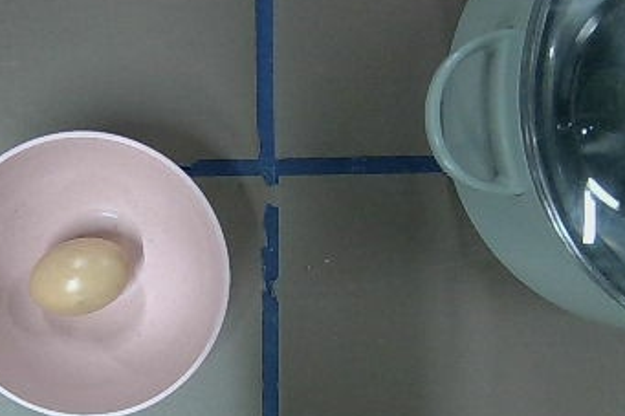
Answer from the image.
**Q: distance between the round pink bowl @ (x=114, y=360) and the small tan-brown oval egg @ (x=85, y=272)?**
60 mm

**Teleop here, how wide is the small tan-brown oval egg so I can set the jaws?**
roughly 54 mm

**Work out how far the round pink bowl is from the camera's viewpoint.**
497 mm, roughly.

